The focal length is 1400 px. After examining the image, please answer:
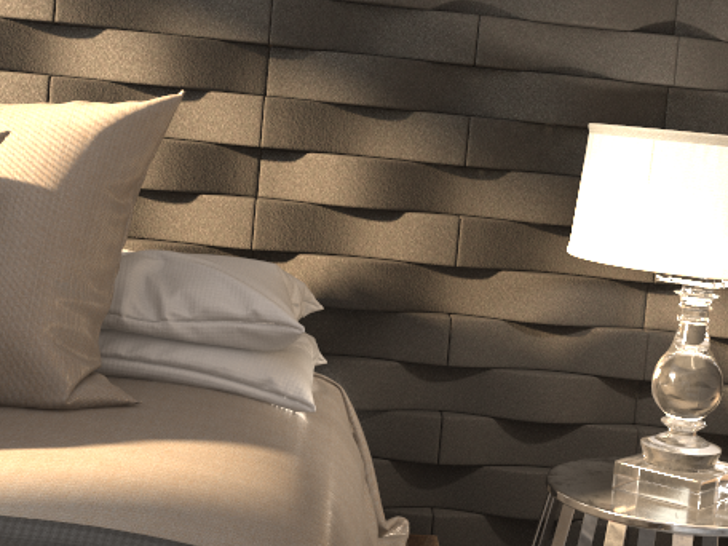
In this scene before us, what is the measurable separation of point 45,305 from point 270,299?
41 centimetres

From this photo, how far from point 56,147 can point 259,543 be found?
0.79 m

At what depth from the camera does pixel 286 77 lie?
2.76m

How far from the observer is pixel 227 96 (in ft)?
8.98

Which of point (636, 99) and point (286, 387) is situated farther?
point (636, 99)

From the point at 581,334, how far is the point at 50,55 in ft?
3.85

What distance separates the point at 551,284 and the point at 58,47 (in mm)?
1059

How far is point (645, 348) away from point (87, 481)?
140 centimetres

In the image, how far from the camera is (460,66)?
2.77 meters

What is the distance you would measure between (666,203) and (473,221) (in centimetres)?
62

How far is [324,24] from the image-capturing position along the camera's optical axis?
2.73 meters

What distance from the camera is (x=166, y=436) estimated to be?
1981 mm

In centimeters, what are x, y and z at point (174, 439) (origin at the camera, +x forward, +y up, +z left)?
(197, -23, 26)

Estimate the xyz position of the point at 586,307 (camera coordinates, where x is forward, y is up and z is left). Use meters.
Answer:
(2.80, -0.07, -0.45)

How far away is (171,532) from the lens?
1.60m

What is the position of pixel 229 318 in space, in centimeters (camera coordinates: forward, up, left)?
(233, -7, 22)

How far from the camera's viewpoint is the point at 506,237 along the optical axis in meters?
2.79

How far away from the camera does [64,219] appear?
2.12 meters

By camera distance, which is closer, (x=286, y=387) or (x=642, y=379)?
(x=286, y=387)

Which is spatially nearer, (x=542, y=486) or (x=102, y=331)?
(x=102, y=331)

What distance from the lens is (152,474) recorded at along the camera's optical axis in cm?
179
